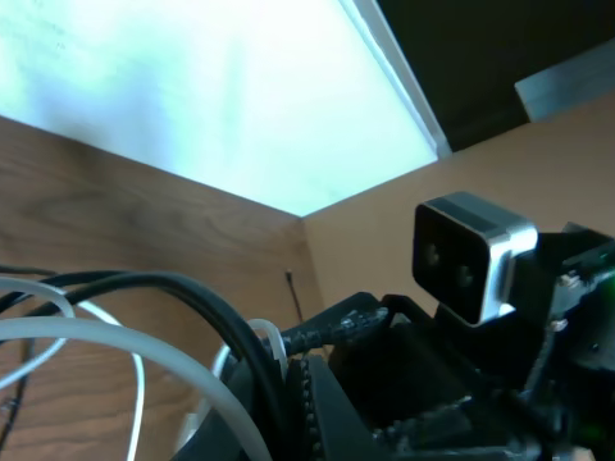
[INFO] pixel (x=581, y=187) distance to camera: 817 millimeters.
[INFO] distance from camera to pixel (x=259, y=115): 575 millimeters.
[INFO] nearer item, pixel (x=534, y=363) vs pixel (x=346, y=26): Pixel (x=534, y=363).
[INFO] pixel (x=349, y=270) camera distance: 991 millimeters.
